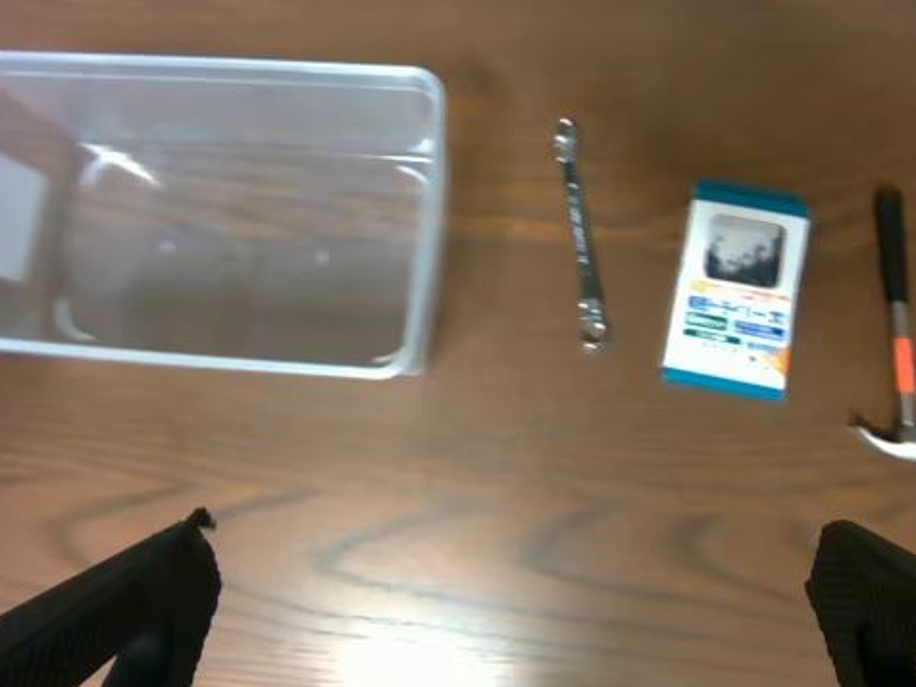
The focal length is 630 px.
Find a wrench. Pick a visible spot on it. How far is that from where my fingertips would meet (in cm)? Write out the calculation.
Where the fingertips would meet: at (506, 573), depth ≈ 9.5 cm
Wrench: at (593, 320), depth ≈ 43.1 cm
Ahead = object depth − fingertip depth = 43.1 − 9.5 = 33.6 cm
Right of the fingertips ≈ 5.9 cm
Down from the fingertips ≈ -5.1 cm
Straight-line distance = √(ahead² + right² + down²) = √(33.6² + 5.9² + (-5.1)²) = 34.5 cm
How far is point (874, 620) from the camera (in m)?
0.078
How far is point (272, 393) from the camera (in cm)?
43.7
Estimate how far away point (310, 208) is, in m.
0.456
